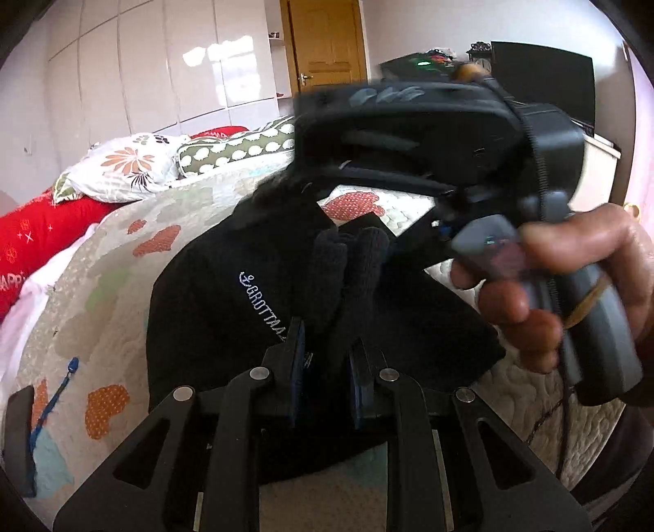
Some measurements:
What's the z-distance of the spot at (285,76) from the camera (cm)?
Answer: 213.0 cm
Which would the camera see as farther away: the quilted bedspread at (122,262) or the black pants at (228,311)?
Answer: the quilted bedspread
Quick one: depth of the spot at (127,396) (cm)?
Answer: 13.2 cm
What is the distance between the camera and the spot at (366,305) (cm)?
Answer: 10.9 cm
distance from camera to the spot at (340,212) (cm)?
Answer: 31.6 cm
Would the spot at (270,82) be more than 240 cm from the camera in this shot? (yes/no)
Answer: no
